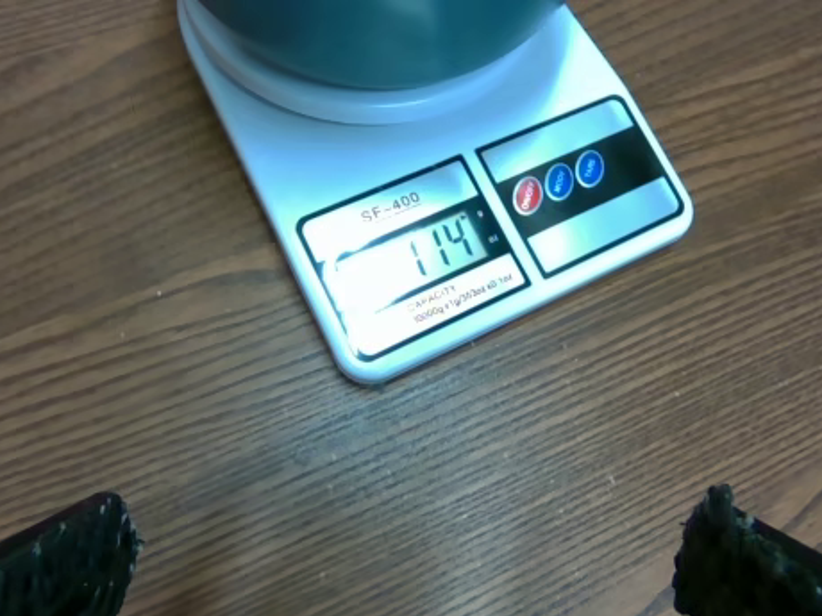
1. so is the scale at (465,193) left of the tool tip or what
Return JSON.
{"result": false}
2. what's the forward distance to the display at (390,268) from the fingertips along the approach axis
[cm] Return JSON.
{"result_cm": 11.9}
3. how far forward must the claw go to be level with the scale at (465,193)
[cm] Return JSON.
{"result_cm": 14.1}
